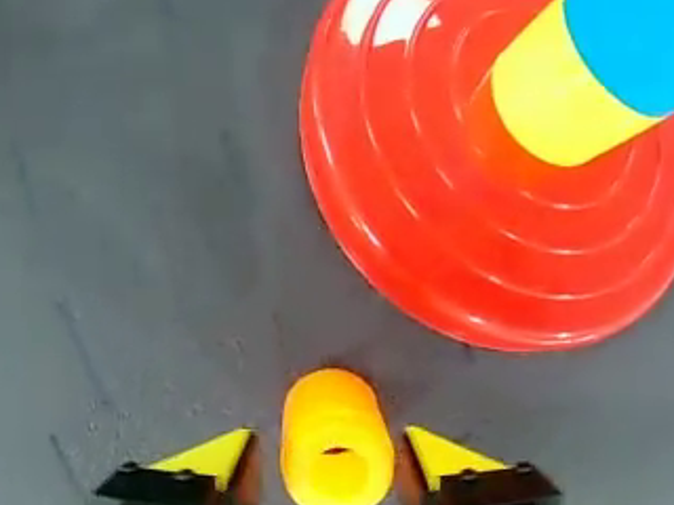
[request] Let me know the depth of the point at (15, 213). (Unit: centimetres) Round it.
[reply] 15 centimetres, roughly.
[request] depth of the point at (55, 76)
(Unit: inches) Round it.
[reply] 6 inches or so.
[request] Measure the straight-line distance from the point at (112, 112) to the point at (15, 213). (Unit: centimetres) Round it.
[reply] I get 6 centimetres.
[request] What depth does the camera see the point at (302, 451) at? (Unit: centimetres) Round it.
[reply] It's roughly 10 centimetres from the lens.
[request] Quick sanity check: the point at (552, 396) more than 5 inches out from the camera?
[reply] yes
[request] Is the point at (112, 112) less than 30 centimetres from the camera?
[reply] yes
